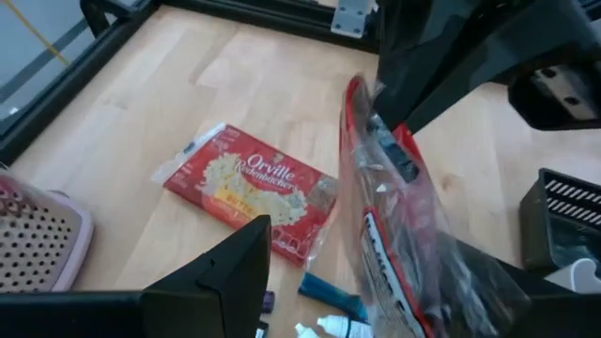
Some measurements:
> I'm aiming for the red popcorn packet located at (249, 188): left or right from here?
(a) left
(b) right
(a)
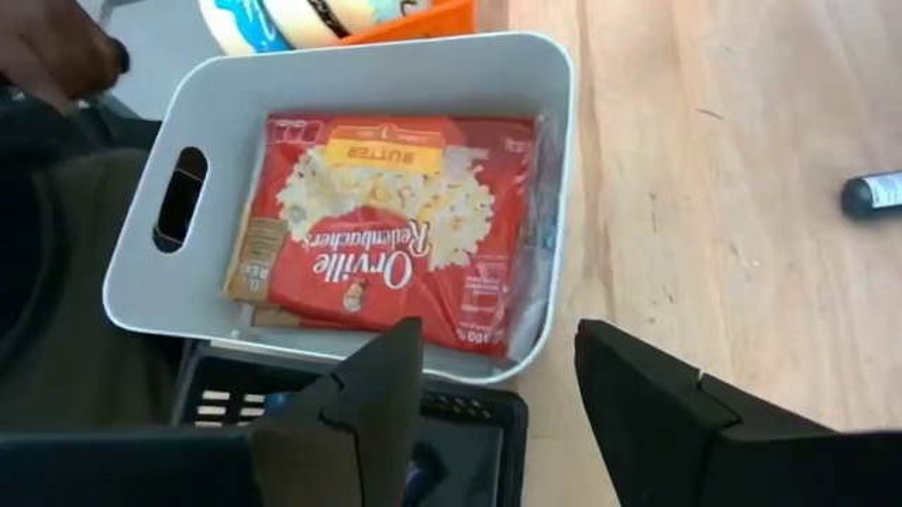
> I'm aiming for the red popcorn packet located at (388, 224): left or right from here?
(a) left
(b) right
(a)
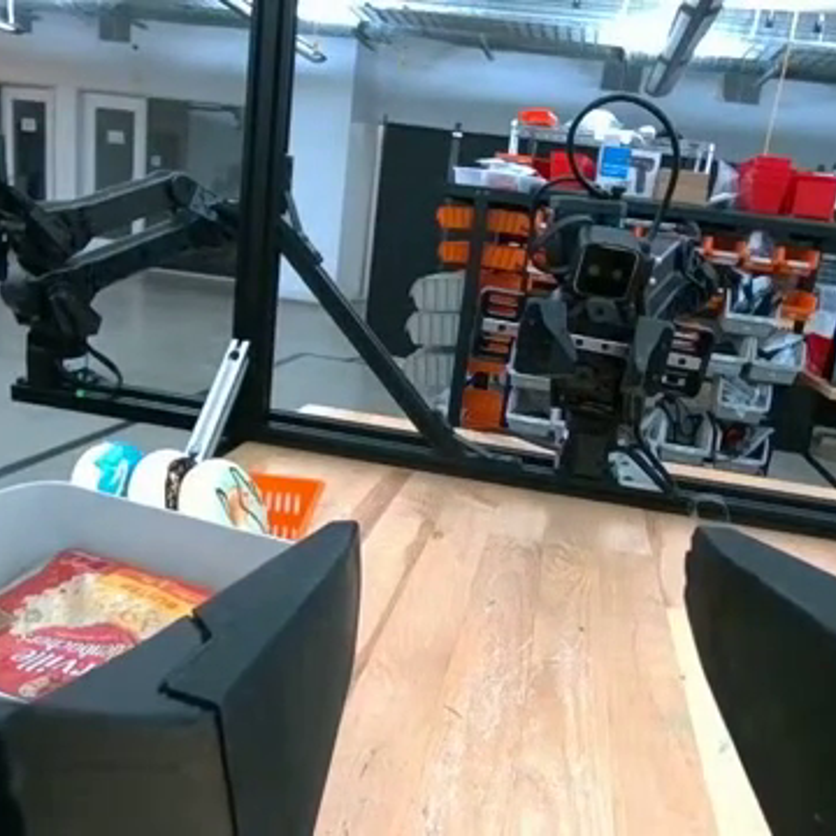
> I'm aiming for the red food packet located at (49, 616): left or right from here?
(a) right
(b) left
(b)
